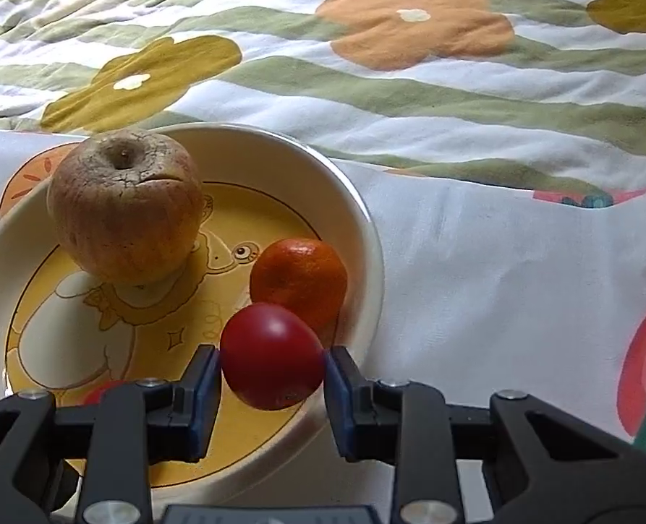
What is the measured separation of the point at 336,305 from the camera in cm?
20.4

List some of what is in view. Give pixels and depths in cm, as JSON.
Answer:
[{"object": "wrinkled brown apple", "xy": [126, 205], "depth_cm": 20.1}, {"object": "flowered quilt", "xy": [333, 25], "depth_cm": 71.1}]

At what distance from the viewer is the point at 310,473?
0.19m

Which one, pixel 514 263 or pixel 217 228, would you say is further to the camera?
pixel 217 228

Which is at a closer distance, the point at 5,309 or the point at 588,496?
the point at 588,496

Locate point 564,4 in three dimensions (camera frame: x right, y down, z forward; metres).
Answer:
(0.377, -0.380, 0.692)

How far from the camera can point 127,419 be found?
0.08 meters

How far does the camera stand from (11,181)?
12.70 inches

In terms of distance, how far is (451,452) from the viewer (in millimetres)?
76

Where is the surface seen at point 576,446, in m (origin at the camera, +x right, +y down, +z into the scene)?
(0.043, 0.031, 0.079)

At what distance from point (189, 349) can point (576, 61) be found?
617 millimetres

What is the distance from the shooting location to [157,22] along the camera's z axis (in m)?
0.85

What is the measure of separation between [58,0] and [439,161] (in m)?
0.91

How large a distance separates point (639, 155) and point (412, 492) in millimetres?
554

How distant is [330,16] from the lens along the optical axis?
731 millimetres

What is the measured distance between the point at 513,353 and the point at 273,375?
11.7cm

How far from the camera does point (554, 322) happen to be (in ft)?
0.70

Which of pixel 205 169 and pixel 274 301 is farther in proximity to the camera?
pixel 205 169
